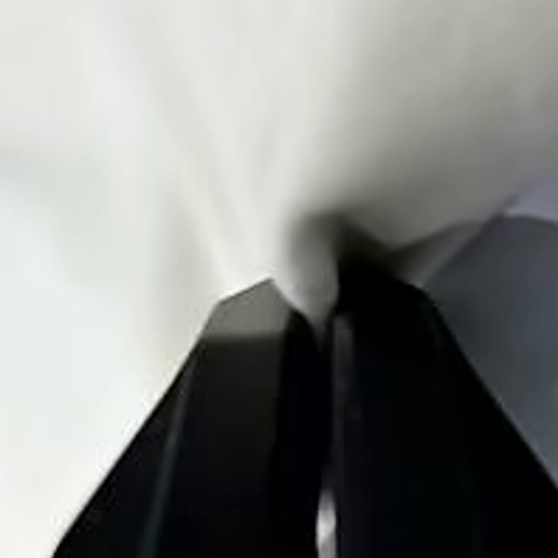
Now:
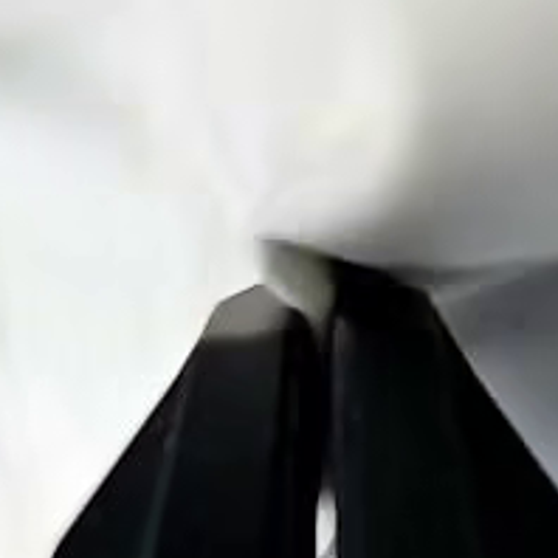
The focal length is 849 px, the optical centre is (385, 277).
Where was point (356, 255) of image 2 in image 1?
moved
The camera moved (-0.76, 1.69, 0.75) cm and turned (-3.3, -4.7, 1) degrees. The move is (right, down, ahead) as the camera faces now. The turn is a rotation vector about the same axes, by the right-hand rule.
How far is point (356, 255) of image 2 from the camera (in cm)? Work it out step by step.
Match in image 1: it moved, so can't triangulate
Depth by eye ≈ 7.8 cm
